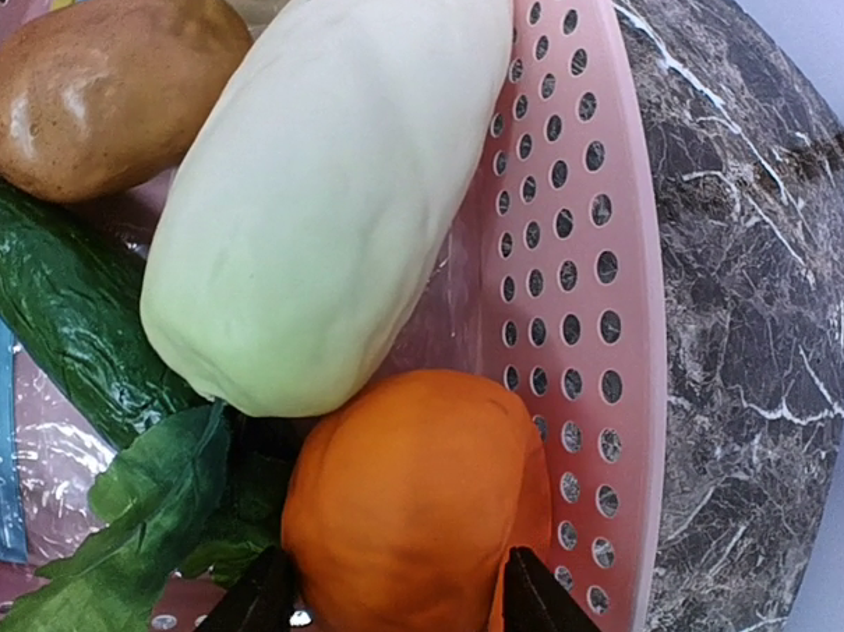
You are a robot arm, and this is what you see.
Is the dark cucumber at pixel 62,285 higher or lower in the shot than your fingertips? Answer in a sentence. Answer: The dark cucumber at pixel 62,285 is higher in the shot.
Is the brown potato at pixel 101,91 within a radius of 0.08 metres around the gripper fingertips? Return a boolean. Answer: false
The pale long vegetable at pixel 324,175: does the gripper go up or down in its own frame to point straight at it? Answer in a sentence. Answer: In gripper coordinates, the vertical direction toward the pale long vegetable at pixel 324,175 is up.
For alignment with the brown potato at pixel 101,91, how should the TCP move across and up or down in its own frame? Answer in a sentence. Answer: The in-plane displacement from the gripper axis to the brown potato at pixel 101,91 amounts to 0.075 metres left and 0.100 metres up.
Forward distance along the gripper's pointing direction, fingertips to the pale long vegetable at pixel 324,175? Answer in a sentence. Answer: In the gripper's forward direction, the gap from the tips to the pale long vegetable at pixel 324,175 measures 0.024 metres.
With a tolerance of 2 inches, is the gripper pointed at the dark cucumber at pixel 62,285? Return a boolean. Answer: false
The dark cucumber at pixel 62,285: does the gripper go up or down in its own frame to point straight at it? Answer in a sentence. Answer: In the gripper frame, the vertical direction toward the dark cucumber at pixel 62,285 is up.
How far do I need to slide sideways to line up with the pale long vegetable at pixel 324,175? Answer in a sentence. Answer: Measured sideways from the fingers, the position of the pale long vegetable at pixel 324,175 is 0.014 metres left.
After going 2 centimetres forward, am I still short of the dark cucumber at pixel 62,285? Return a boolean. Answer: true
